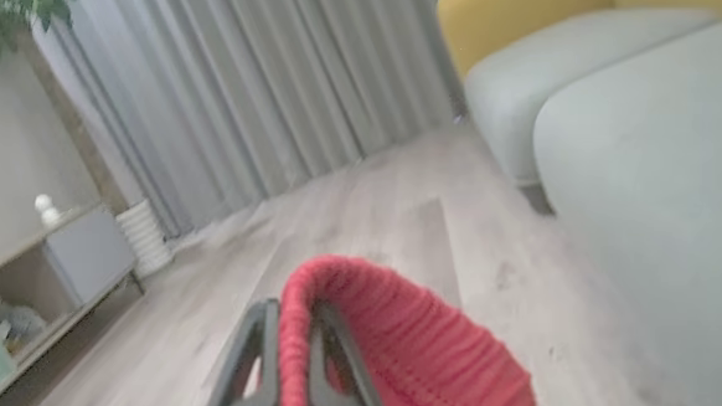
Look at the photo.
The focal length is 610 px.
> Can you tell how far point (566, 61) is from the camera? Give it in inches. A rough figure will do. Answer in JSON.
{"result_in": 68}
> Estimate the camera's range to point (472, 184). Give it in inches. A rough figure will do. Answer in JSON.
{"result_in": 91}
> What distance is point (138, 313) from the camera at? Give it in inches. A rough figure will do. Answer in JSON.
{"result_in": 100}
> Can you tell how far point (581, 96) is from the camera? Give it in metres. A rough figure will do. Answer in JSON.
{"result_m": 1.28}
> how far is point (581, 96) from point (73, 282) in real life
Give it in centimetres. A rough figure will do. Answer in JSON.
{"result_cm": 198}
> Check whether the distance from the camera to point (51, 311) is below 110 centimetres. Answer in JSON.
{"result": false}
